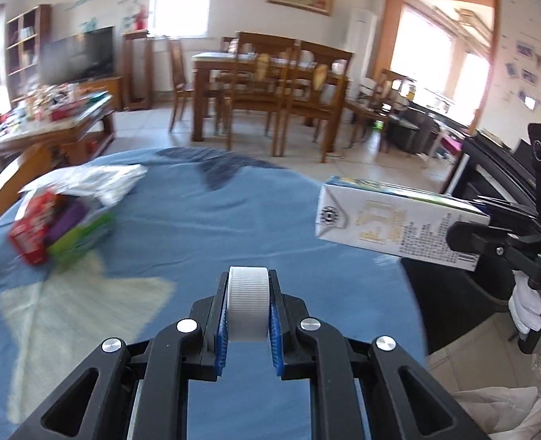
**The carton near (394,227): more than 0.06 metres from the lens or not? Answer yes or no.**
Yes.

**How big is the depth gap between the blue tablecloth near (183,231) and the white ribbed bottle cap near (248,303)?**
Around 0.149 metres.

**What is the depth value of pixel (155,109)?**
Around 2.599 metres.

**Is pixel (279,277) nearer to the point the photo was taken from than pixel (220,23)? Answer yes or no.**
Yes.

**is pixel (48,133) behind pixel (146,158) depth-wise
Answer yes or no.**
Yes.

**the depth at pixel (139,38)?**
Around 2.077 metres.

**From where this photo was taken, how far away is pixel (230,102)?**
Around 1.716 metres.

